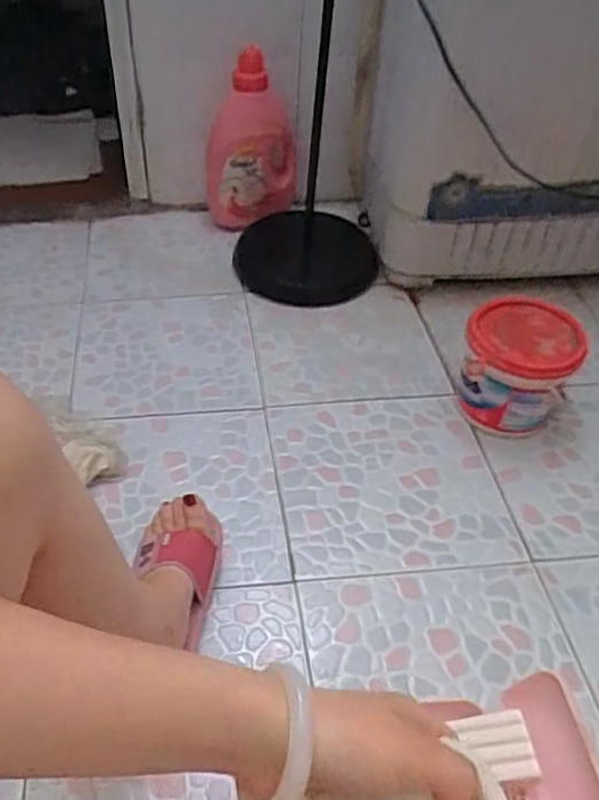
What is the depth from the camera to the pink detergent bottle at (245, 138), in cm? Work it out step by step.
Edge pixels: (247, 45), (247, 226)
Actual size across the view ≈ 32.0 cm
Apparent size = 226 - 45 = 181 px
Focal length ≈ 690 px
Distance from the camera = focal length × actual size / apparent size = 690 × 32.0 / 181 = 122.0 cm
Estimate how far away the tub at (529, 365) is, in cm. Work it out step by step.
Edge pixels: (520, 296), (520, 435)
Actual size across the view ≈ 19.8 cm
Apparent size = 435 - 296 = 139 px
Distance from the camera = focal length × actual size / apparent size = 690 × 19.8 / 139 = 98.3 cm
